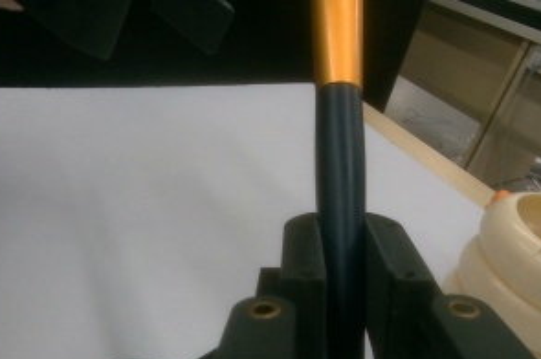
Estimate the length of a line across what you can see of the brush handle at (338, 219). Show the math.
Real span ≈ 1.0 cm
Edges: (318, 220), (363, 219)
Span in pixels = √((363 − 318)² + (220 − 219)²) = 45 px
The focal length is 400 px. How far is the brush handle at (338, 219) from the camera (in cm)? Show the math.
Distance = focal length × real span / span in pixels = 400 × 1.0 / 45 = 8.9 cm
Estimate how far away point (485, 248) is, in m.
0.251
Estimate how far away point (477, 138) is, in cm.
167.6
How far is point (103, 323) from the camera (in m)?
0.239
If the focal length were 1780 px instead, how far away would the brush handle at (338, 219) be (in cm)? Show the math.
Distance = focal length × real span / span in pixels = 1780 × 1.0 / 45 = 39.6 cm
